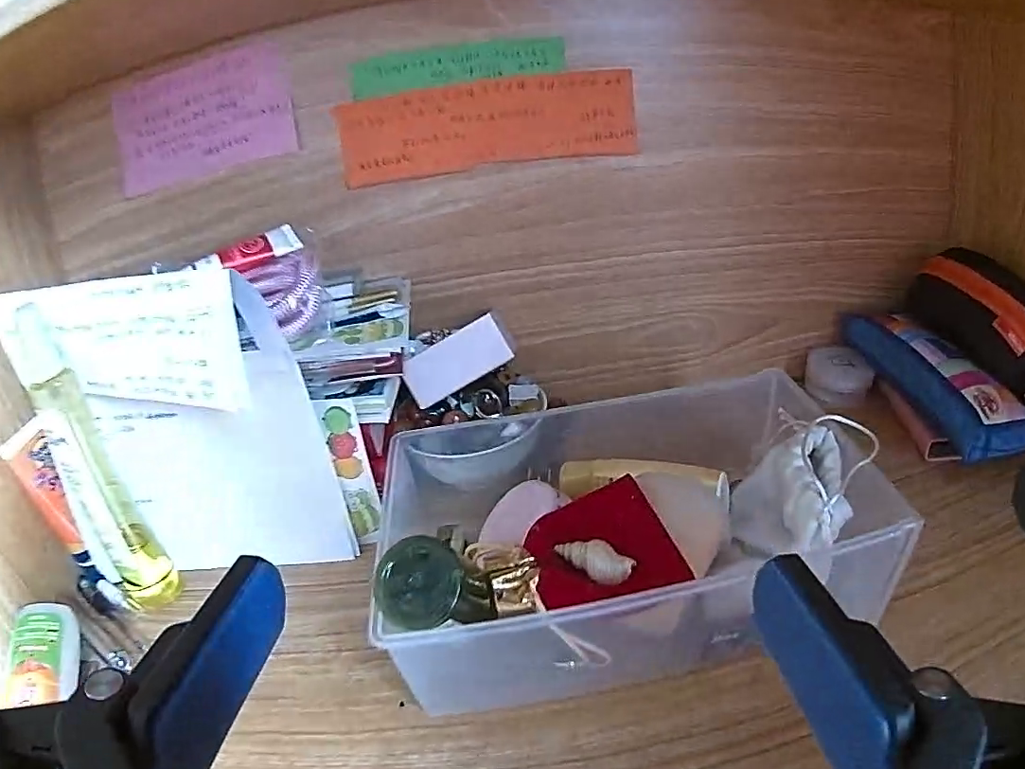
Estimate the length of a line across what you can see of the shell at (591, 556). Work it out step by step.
Physical size ≈ 3.2 cm
Opposite edges: (570, 542), (627, 580)
Size in the image = √((627 − 570)² + (580 − 542)²) = 69 px
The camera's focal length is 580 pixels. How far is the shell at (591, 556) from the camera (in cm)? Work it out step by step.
Depth = focal length × physical size / size in the image = 580 × 3.2 / 69 = 26.9 cm
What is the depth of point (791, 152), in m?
0.395
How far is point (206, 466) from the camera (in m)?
0.327
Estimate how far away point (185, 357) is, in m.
0.248
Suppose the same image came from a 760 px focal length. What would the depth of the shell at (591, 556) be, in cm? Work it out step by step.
Depth = focal length × physical size / size in the image = 760 × 3.2 / 69 = 35.2 cm
